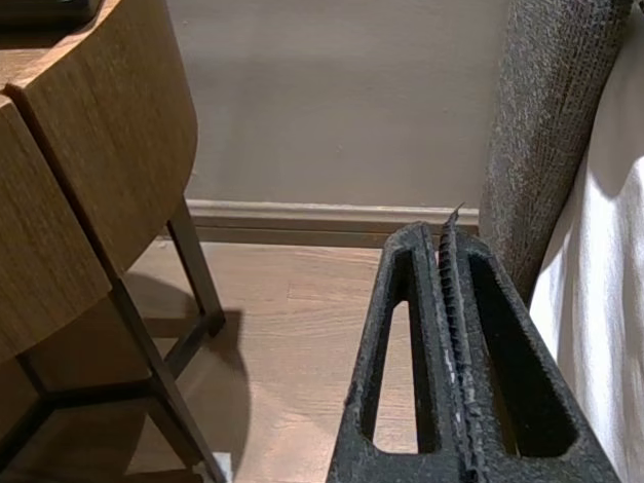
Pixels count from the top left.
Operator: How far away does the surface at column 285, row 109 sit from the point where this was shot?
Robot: Measured from the camera, the surface at column 285, row 109 is 87.2 centimeters away.
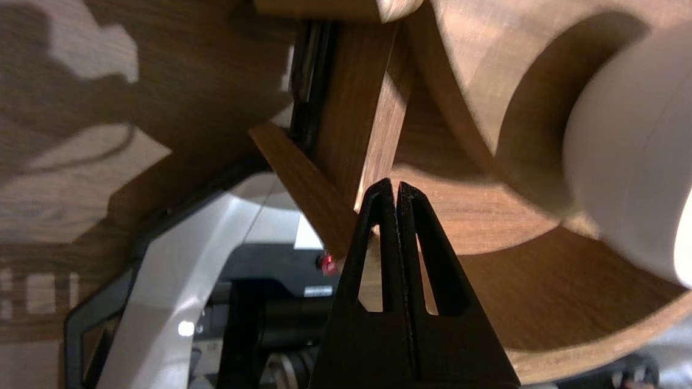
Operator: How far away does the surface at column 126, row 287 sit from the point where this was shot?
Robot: Measured from the camera, the surface at column 126, row 287 is 47.9 centimeters away.
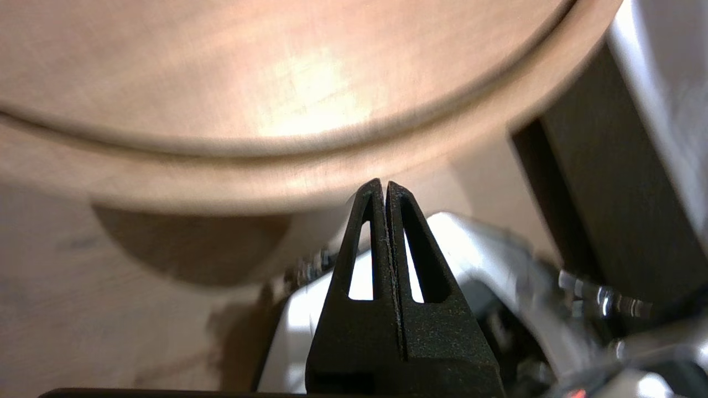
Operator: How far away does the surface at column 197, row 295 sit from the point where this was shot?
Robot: Measured from the camera, the surface at column 197, row 295 is 66.0 centimeters away.
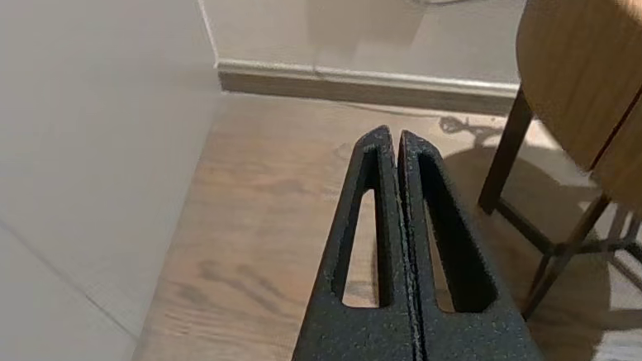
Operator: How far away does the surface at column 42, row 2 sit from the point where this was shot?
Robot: Measured from the camera, the surface at column 42, row 2 is 53.5 centimeters away.
